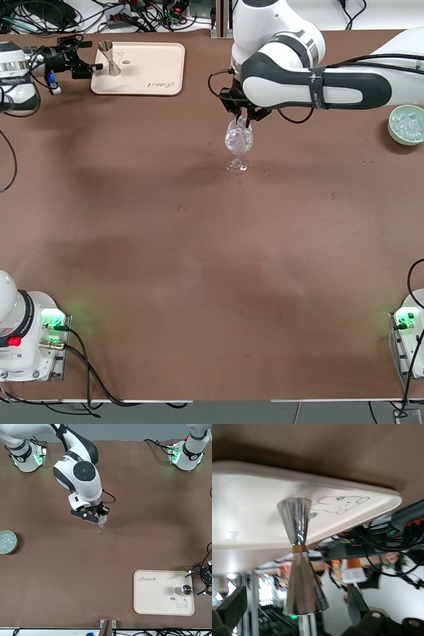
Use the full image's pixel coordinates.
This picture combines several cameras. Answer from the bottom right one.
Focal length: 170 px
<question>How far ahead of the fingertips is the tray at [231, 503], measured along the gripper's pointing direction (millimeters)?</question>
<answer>18mm</answer>
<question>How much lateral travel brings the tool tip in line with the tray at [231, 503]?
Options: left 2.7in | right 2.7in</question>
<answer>left 2.7in</answer>
